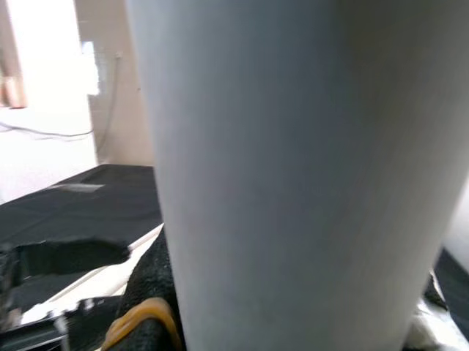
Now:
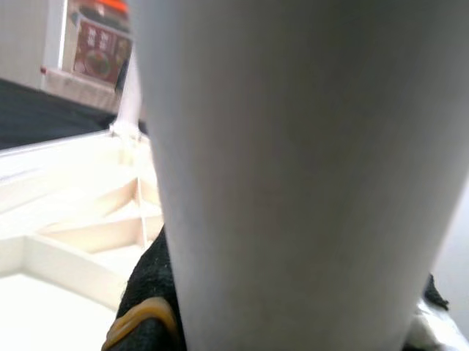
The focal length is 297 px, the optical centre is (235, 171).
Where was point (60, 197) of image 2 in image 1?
hidden
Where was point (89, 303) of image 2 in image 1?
out of view
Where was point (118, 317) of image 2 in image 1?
on the gripper
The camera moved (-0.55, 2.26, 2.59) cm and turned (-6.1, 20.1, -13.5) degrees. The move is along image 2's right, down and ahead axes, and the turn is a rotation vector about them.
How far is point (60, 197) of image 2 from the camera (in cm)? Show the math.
In image 1: hidden, so can't triangulate
Estimated depth ≈ 31.7 cm
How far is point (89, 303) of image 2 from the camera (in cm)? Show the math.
In image 1: out of view, so can't triangulate
Estimated depth ≈ 20.6 cm
